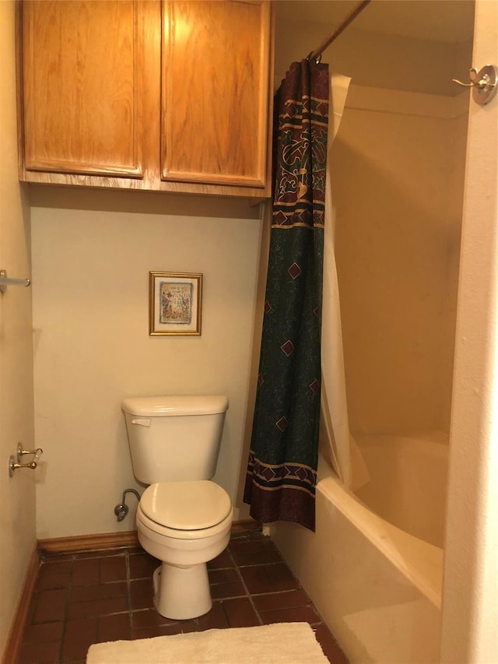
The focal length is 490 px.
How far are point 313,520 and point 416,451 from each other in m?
0.72

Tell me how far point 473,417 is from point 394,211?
172 centimetres

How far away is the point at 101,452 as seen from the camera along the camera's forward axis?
2.29m

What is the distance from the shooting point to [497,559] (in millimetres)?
950

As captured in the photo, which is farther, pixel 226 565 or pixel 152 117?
pixel 226 565

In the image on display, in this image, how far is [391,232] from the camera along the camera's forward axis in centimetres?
249

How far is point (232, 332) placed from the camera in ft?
7.80

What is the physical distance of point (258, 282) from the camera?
237 centimetres

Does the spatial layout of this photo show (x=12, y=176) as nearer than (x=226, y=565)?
Yes

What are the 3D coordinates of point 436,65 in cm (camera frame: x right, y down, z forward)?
(94, -134, 247)

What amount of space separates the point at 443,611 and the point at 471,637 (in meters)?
0.09

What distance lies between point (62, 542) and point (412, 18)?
9.43ft

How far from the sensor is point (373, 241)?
2.48 meters

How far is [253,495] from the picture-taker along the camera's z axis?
203 cm

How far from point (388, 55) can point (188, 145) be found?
1.22 meters

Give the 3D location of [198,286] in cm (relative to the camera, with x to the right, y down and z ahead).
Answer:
(-24, -21, 230)

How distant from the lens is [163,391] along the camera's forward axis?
2.32 metres

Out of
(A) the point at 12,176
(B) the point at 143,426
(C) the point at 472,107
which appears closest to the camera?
(C) the point at 472,107

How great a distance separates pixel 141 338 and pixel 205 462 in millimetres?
638

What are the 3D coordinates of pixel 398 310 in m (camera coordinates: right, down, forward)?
(0.76, -0.11, 2.53)

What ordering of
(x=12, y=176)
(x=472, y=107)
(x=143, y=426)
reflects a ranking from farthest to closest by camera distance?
(x=143, y=426)
(x=12, y=176)
(x=472, y=107)

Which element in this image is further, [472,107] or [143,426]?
[143,426]

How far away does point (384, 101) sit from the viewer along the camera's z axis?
7.93 feet
